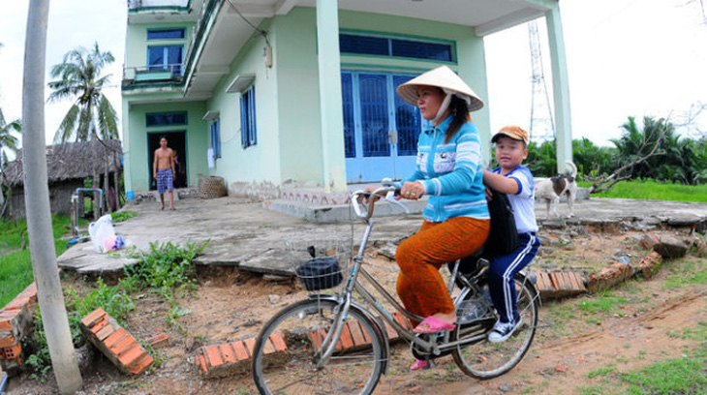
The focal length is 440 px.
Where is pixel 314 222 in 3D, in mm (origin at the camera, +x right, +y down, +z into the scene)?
(-524, 330, 5938)

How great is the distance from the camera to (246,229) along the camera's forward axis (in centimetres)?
552

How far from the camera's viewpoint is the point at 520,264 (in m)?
2.29

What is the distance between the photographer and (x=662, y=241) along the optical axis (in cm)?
429

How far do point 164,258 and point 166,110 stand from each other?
14.4 meters

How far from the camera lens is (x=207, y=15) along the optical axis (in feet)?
29.7

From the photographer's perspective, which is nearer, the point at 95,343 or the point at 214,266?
the point at 95,343

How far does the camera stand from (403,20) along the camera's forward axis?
9.03 meters

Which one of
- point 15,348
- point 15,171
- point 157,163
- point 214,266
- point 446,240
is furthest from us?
point 15,171

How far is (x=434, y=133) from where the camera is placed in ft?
7.42

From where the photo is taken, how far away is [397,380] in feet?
7.88

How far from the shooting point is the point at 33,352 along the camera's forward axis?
267cm

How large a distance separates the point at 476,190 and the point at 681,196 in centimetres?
913

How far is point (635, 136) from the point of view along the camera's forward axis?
50.3 feet

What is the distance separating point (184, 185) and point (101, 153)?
383cm

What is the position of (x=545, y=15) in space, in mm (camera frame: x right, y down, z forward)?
(3823, -3631, 8844)

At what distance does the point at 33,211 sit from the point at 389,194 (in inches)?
67.2

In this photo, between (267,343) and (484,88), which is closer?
(267,343)

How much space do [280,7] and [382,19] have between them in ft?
7.22

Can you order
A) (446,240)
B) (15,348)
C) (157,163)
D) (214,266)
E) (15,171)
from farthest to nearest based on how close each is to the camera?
(15,171), (157,163), (214,266), (15,348), (446,240)

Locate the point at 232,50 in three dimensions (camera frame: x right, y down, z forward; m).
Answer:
(-2.87, -3.49, 10.59)

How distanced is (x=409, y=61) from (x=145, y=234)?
602 cm

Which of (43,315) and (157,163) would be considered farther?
(157,163)
